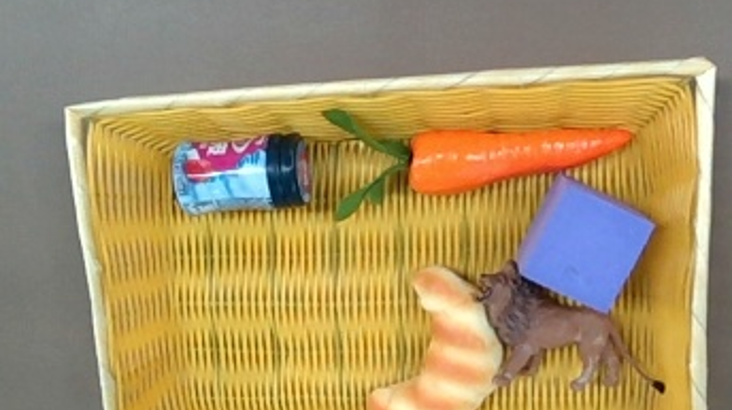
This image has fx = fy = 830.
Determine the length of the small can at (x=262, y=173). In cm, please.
8.5
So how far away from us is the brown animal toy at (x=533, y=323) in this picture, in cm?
53.3
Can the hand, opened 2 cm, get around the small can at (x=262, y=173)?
No
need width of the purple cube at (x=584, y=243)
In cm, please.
6.5
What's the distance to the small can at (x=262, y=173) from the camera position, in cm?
51.1
